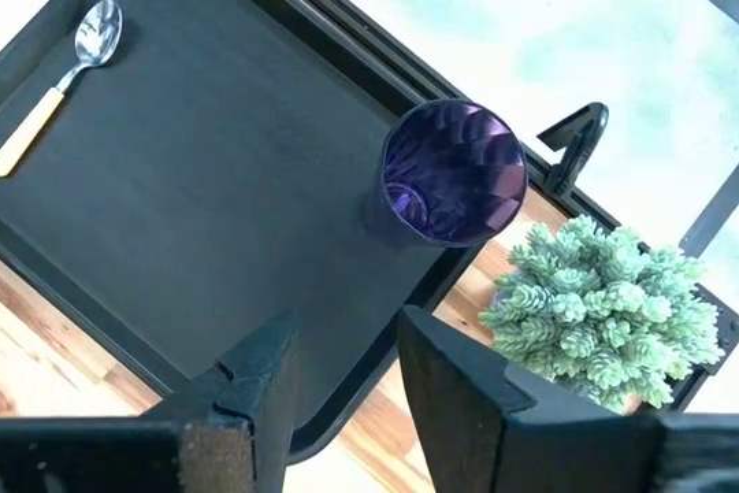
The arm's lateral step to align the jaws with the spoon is 21.7 cm to the left.
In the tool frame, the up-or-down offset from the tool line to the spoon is 9.4 cm up.
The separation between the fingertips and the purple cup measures 30.3 cm.
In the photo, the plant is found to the right of the gripper.
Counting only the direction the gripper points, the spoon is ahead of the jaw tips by 36.9 cm.
